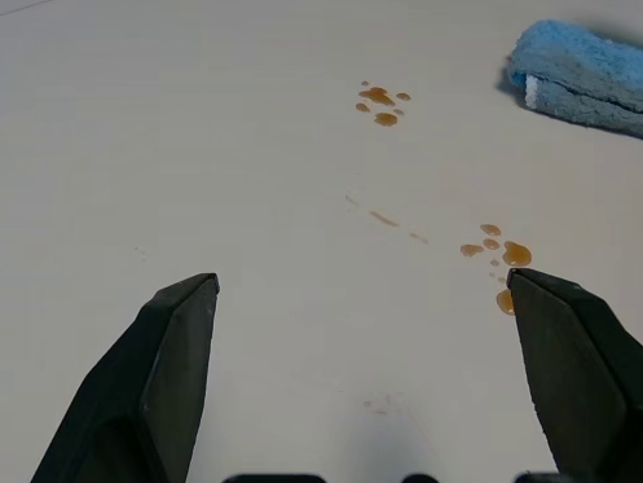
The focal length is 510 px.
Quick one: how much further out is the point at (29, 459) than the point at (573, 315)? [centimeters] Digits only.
6.5
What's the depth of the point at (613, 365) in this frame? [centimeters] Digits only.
8.3
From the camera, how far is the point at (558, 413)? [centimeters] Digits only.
9.6
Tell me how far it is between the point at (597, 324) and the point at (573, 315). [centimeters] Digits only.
0.4
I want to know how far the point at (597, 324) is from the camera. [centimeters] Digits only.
9.3
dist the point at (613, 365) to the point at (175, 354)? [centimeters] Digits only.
7.7
